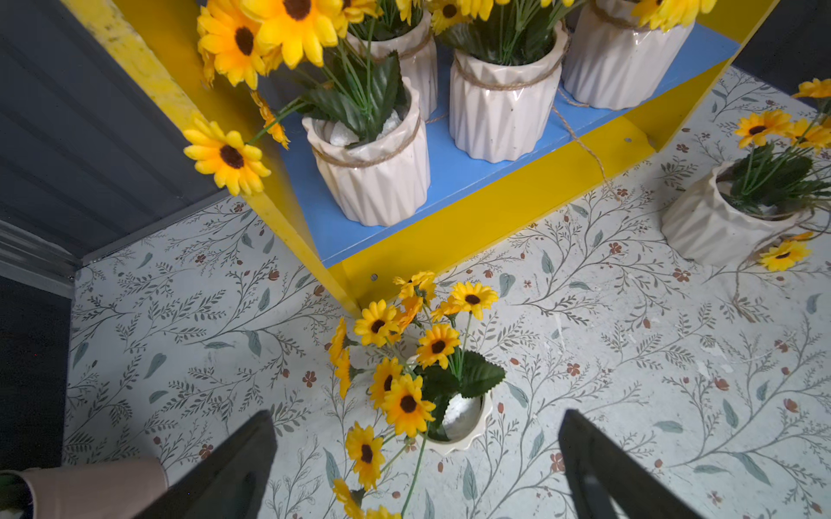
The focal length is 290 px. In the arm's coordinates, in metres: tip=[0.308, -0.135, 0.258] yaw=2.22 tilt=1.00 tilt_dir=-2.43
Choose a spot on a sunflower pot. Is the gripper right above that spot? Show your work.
Sunflower pot: at (376, 175)
Where the gripper would land: (437, 433)
Offset right in the picture ≈ -0.031 m
Offset up in the picture ≈ 0.146 m
Picture right, in the arm's axes = (cos(yaw), sin(yaw)) = (cos(2.22), sin(2.22)) = (-0.605, 0.797)
Picture up, in the arm's axes = (-sin(yaw), cos(yaw)) = (-0.797, -0.605)
Move = offset right × picture right + offset up × picture up = -0.031 × (-0.605, 0.797) + 0.146 × (-0.797, -0.605) = (-0.098, -0.113) m
Target = tip + move = (0.308, -0.135) + (-0.098, -0.113) = (0.210, -0.248) m
Length of the move = √((-0.098)² + (-0.113)²) = 0.150 m
Lined up (within 0.02 m)? 0.150 ≥ 0.02, so no
